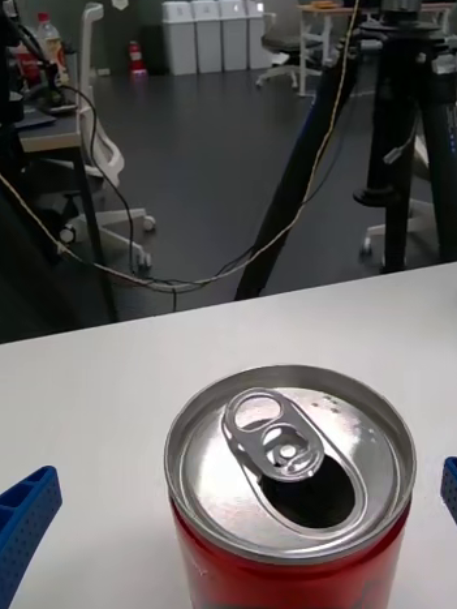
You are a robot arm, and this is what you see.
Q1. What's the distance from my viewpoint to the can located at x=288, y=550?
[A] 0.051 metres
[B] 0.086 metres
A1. [B]

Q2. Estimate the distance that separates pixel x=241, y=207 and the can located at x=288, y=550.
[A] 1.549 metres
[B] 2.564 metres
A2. [B]

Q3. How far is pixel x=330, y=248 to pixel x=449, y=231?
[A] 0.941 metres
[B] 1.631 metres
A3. [B]

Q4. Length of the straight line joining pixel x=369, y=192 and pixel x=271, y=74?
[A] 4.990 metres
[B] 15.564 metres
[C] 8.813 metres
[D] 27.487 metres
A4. [A]

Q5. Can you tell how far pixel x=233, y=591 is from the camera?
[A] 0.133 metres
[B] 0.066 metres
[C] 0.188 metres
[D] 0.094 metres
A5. [D]

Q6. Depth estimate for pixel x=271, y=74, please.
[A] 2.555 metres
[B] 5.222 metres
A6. [B]

